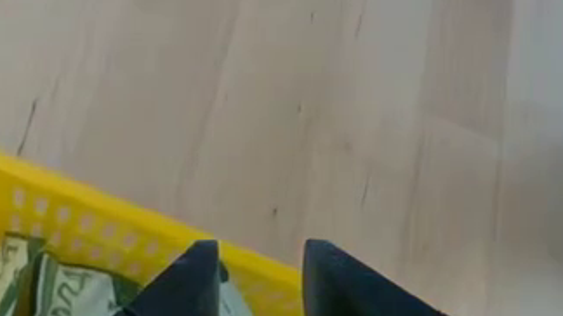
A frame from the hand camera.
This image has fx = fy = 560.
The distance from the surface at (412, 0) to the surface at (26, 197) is 21.6 cm.
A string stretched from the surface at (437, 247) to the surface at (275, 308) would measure 10.1 cm.
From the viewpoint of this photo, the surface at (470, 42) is 30.1 cm away.
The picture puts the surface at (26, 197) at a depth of 14.9 cm.
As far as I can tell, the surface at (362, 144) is 25.7 cm from the camera.
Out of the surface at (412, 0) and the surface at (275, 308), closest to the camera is the surface at (275, 308).
